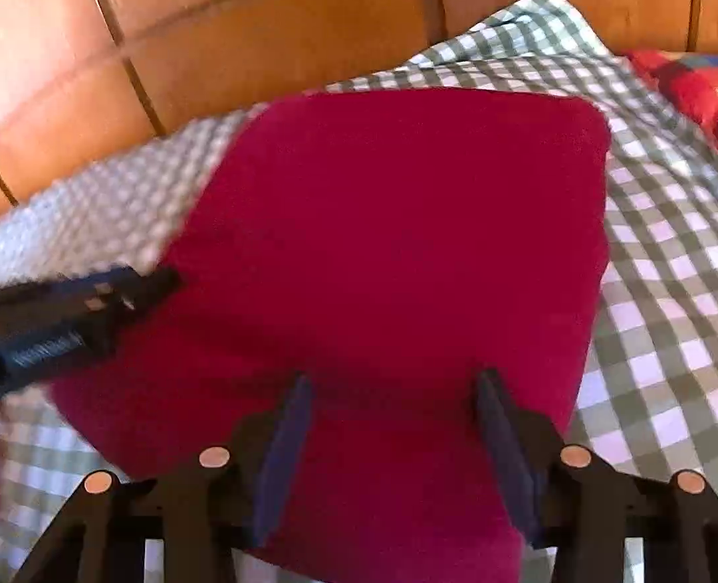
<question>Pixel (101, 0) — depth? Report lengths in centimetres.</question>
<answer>~35.6 centimetres.</answer>
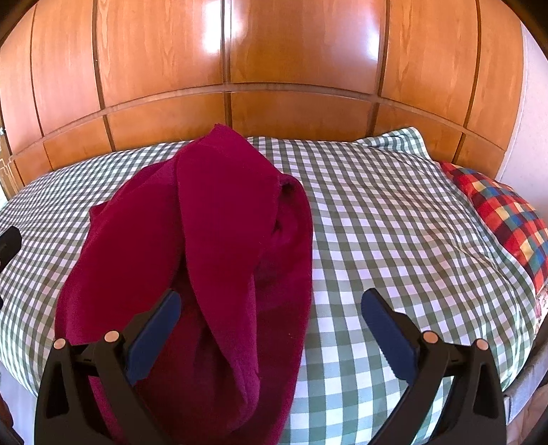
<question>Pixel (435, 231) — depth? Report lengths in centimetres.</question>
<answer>~25.5 centimetres.</answer>
